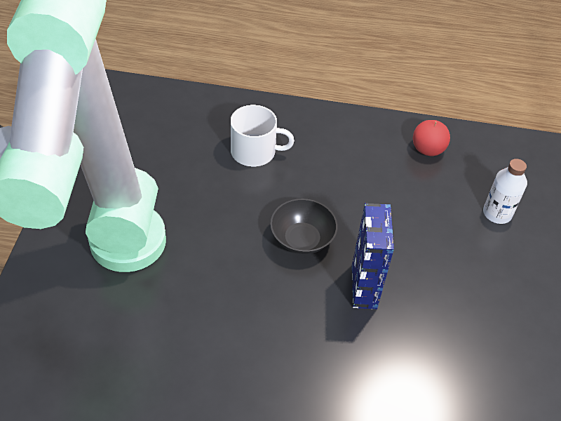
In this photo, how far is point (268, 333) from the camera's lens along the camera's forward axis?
4.163 feet

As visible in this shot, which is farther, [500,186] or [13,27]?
[500,186]

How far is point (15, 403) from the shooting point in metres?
1.168

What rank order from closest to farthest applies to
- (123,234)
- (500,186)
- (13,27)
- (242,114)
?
1. (13,27)
2. (123,234)
3. (500,186)
4. (242,114)

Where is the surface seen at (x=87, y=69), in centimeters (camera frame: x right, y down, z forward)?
(-26.3, -19.2, 103.0)

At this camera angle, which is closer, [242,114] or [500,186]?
[500,186]

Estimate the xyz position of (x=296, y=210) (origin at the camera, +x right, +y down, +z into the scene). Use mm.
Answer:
(31, 1, 1416)

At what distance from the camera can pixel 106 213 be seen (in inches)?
48.49

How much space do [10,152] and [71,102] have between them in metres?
0.102

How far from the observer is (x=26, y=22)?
0.939m

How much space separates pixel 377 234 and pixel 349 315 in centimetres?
18.2

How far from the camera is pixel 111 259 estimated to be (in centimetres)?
130.8

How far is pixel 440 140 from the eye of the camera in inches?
59.18

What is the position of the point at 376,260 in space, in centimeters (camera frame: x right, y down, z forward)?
(15.3, 8.0, 119.9)

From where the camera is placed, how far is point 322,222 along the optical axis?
4.616 ft

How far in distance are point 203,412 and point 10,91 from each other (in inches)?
77.64

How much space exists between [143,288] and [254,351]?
228 millimetres

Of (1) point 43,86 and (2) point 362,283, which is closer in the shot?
(1) point 43,86

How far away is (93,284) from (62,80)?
0.445m

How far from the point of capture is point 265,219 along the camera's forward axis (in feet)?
4.675

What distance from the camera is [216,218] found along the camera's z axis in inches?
55.90

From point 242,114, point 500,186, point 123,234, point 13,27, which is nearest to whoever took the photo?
point 13,27

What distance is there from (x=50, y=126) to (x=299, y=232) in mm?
555
